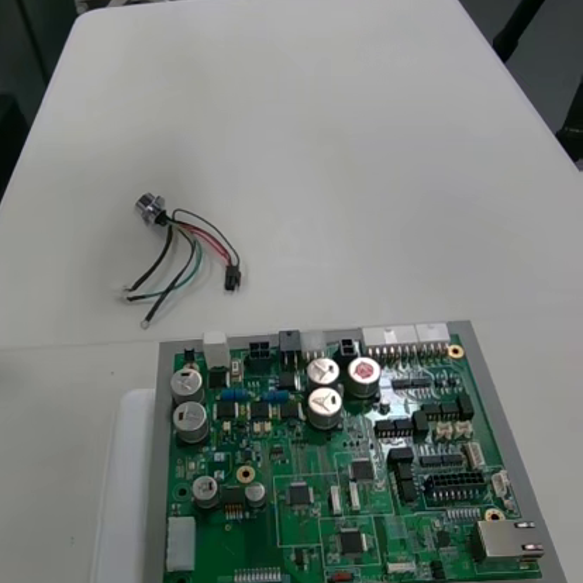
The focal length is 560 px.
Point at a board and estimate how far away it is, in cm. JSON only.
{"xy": [378, 494], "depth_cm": 27.6}
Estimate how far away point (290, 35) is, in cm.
96.0
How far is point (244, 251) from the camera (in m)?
0.606
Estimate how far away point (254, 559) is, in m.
0.261
